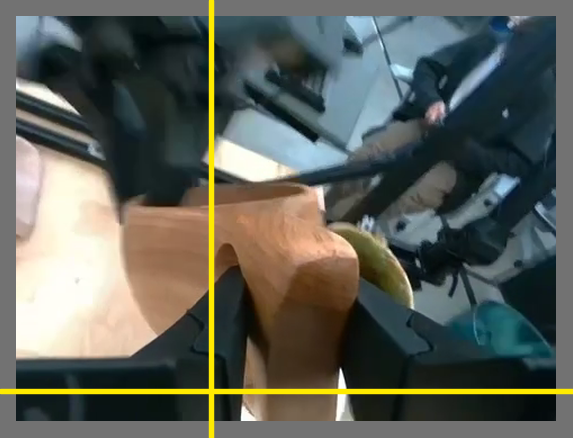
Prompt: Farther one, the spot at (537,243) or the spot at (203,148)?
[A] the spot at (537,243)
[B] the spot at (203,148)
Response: A

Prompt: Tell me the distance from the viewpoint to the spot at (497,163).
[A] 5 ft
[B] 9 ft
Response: A

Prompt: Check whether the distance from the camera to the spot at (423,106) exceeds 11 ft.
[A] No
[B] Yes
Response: A

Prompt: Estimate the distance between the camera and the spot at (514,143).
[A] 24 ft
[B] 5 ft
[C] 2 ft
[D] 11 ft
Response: B

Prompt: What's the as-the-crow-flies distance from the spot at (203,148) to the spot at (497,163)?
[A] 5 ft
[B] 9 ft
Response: A

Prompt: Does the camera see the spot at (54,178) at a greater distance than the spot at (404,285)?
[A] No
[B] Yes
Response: B

